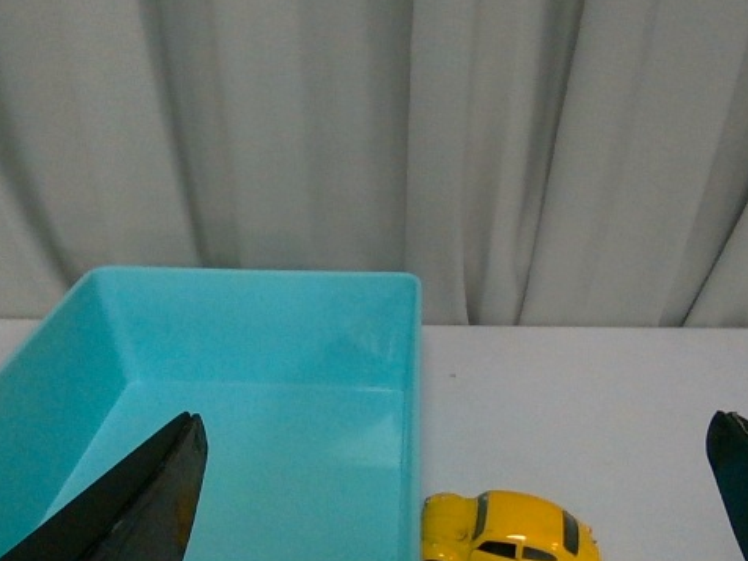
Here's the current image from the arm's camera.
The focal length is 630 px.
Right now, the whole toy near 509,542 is 10 in from the gripper tips.
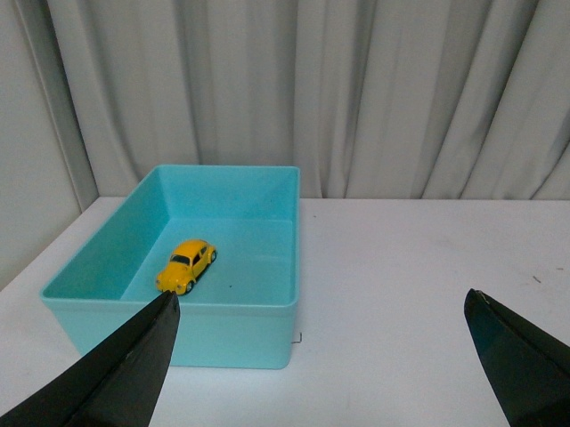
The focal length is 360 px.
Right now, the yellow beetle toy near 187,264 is 15 in from the gripper tips.
